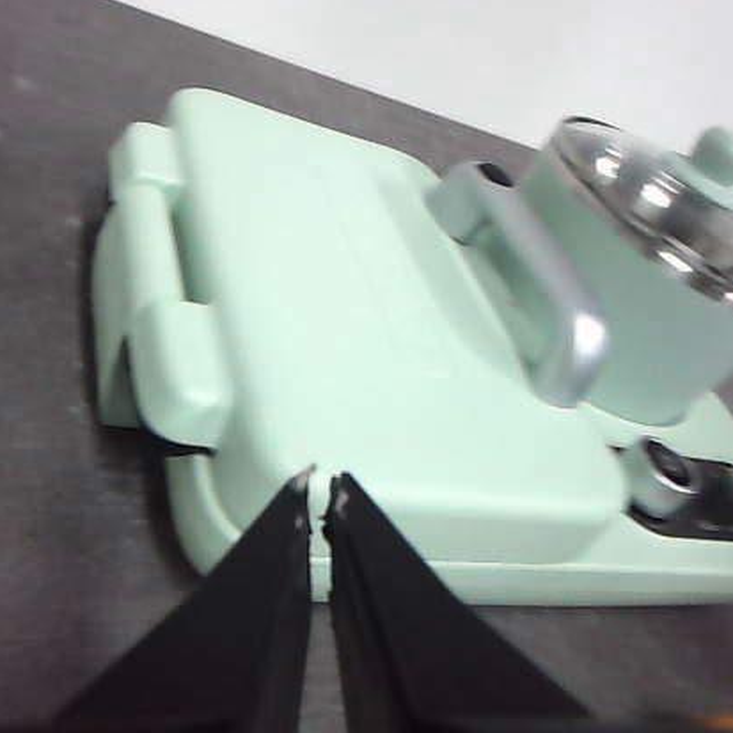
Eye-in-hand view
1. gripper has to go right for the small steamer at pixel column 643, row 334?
Yes.
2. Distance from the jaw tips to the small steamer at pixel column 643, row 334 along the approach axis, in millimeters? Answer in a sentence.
The approach-axis offset between the TCP and the small steamer at pixel column 643, row 334 is 255 millimeters.
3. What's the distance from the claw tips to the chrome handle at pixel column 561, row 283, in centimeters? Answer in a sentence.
The chrome handle at pixel column 561, row 283 sits 23.7 centimeters from the gripper's fingertips.
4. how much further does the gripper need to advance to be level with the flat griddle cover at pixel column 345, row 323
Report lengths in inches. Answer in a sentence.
Measured along the approach axis, the fingertips are short of the flat griddle cover at pixel column 345, row 323 by 7.2 inches.
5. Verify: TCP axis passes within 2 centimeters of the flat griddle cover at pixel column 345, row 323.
No.
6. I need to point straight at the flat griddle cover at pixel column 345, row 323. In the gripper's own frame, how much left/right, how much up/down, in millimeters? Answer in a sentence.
The in-plane displacement from the gripper axis to the flat griddle cover at pixel column 345, row 323 amounts to 8 millimeters right and 43 millimeters down.
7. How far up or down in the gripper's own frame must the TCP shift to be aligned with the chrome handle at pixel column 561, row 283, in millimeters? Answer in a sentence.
The gripper's vertical error to the chrome handle at pixel column 561, row 283, expressed in its own frame, is 36 millimeters down.
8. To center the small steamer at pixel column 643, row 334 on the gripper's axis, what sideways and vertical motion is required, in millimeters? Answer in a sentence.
The in-plane displacement from the gripper axis to the small steamer at pixel column 643, row 334 amounts to 154 millimeters right and 77 millimeters down.
